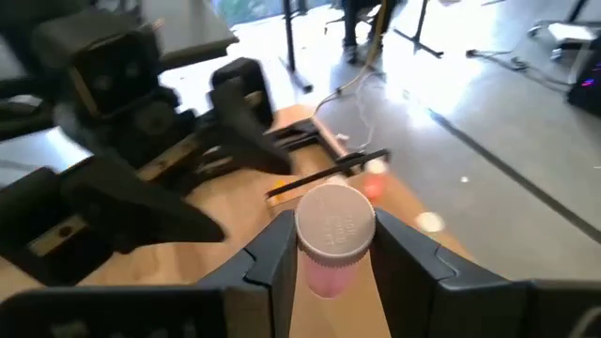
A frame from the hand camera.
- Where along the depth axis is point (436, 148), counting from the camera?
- In camera coordinates, point (436, 148) has a depth of 2.01 meters.
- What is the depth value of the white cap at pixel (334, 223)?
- The camera is separated from the white cap at pixel (334, 223) by 0.10 meters.
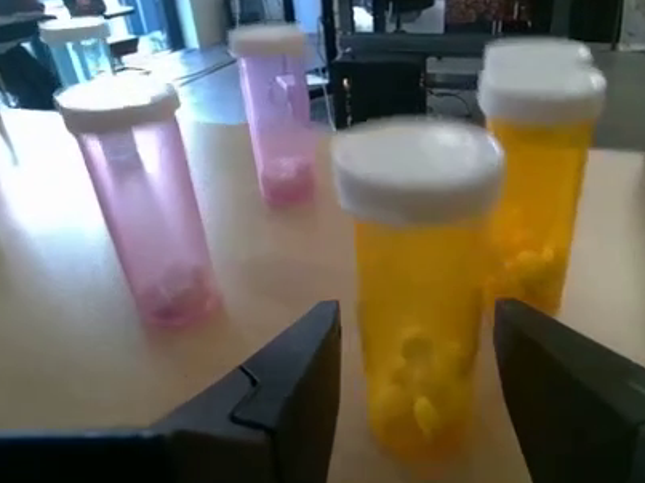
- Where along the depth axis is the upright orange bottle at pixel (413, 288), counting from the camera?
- In camera coordinates, the upright orange bottle at pixel (413, 288) has a depth of 0.08 meters.
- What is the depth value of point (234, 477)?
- The camera is separated from point (234, 477) by 0.05 meters.
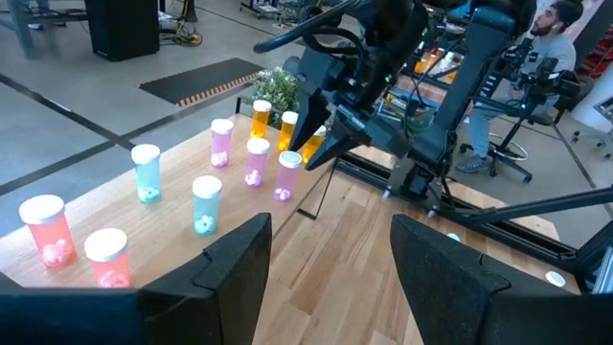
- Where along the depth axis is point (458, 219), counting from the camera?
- In camera coordinates, point (458, 219) has a depth of 0.69 meters.
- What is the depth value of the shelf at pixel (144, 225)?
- The camera is separated from the shelf at pixel (144, 225) by 0.32 meters.
